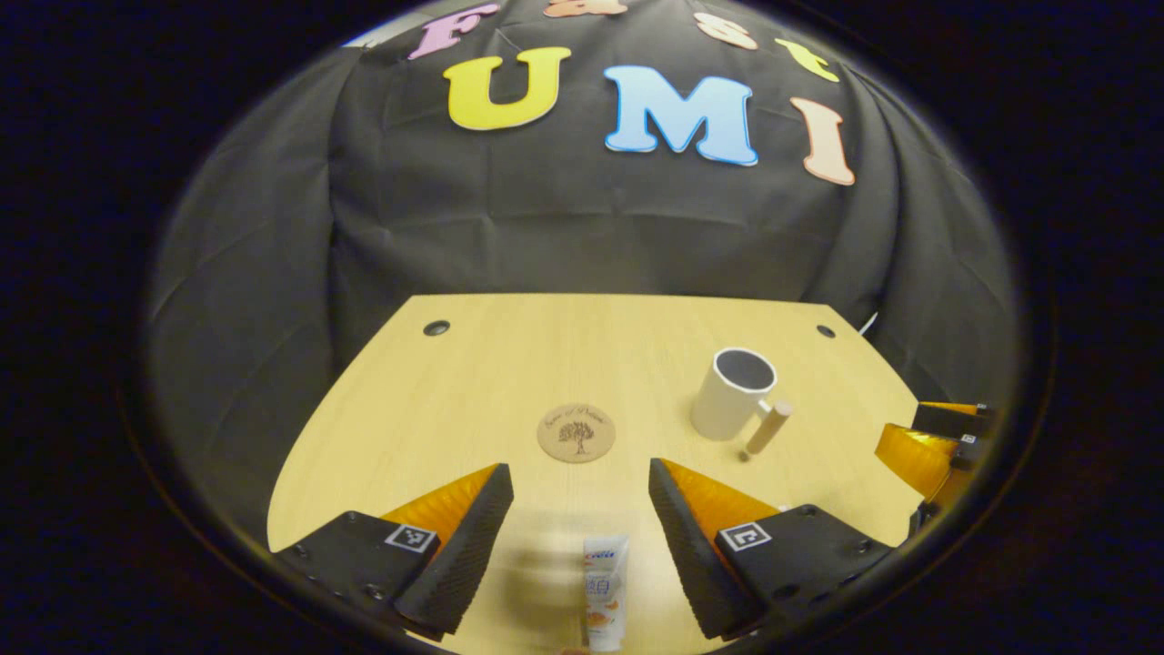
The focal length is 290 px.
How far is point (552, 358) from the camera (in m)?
0.51
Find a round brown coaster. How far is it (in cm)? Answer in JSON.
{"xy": [576, 433], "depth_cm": 35.2}
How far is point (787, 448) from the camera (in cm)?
30.7
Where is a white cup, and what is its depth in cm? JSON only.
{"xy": [731, 394], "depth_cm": 28.7}
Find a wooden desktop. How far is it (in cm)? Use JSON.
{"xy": [455, 399], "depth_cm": 40.2}
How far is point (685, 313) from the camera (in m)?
0.66
